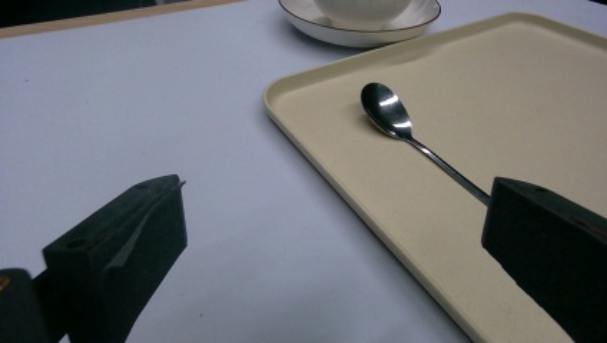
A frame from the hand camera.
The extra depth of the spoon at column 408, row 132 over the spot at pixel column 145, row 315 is 8.8 centimetres.
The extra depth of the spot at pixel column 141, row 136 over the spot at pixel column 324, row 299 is 8.5 centimetres.
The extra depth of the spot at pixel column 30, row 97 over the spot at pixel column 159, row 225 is 18.9 centimetres.
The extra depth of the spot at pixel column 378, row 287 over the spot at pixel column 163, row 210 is 7.7 centimetres.
